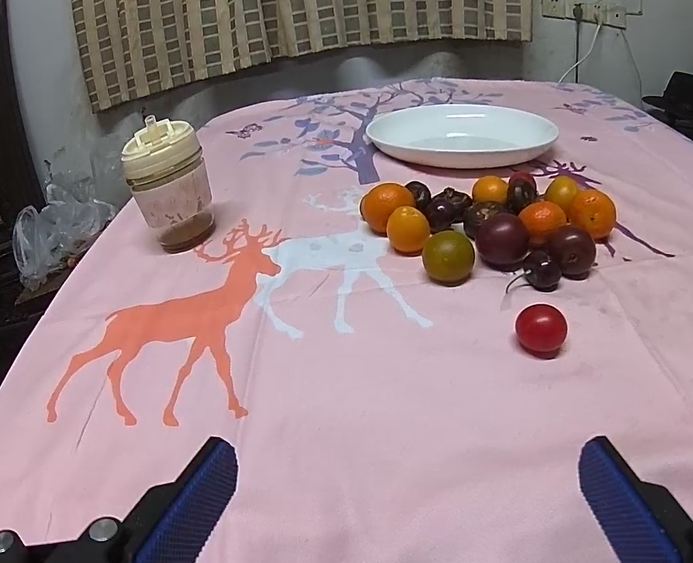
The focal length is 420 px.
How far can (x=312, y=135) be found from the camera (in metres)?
0.638

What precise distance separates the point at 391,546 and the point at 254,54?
1159 mm

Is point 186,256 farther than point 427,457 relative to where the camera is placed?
Yes

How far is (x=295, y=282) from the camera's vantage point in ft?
1.071

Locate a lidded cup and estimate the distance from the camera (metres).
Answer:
(168,192), 0.369 metres

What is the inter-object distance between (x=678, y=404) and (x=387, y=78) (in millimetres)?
1283

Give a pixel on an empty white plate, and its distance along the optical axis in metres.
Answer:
(462,135), 0.567 metres

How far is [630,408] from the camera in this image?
0.180 metres

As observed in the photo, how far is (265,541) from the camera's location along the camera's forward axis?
0.523 feet

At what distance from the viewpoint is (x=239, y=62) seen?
103.4cm

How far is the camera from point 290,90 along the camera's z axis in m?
1.249

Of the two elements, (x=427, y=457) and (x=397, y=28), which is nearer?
(x=427, y=457)

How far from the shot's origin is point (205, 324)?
11.95 inches

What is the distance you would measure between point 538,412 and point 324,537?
0.414 ft

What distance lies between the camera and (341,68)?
1212 millimetres

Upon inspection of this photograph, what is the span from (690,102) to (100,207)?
1931mm

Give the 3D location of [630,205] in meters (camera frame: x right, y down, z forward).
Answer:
(0.291, -0.088, 0.360)

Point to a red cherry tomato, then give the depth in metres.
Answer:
[540, 329], 0.222 metres

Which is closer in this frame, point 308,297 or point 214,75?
point 308,297

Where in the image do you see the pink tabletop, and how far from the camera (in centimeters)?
(413, 423), 20.7 centimeters

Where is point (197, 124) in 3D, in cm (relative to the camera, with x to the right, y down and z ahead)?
(-51.2, -53.3, 128.8)
